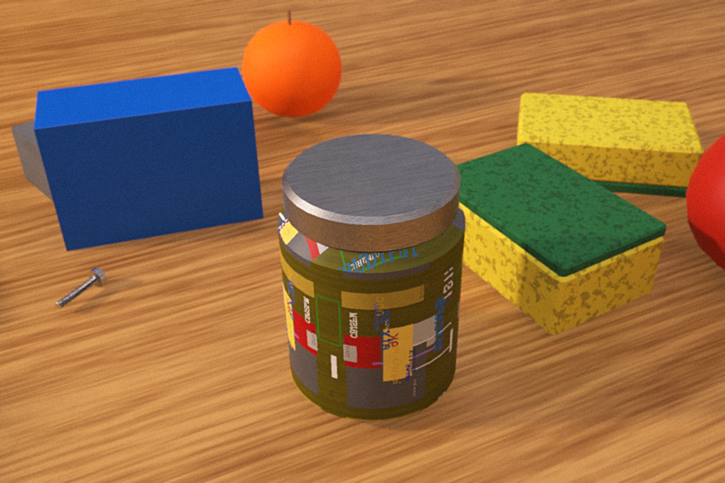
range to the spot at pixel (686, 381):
34.3 centimetres
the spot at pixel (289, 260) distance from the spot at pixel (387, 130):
26.7 centimetres
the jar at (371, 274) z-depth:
27.8 centimetres
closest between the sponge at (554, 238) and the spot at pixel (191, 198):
the sponge at (554, 238)
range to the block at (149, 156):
41.5 centimetres
